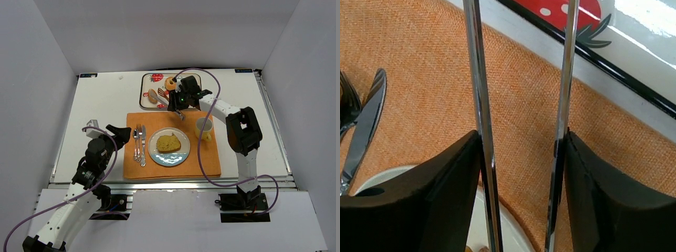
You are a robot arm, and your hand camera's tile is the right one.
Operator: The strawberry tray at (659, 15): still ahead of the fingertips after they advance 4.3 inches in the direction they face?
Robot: No
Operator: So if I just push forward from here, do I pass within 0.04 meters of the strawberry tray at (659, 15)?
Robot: No
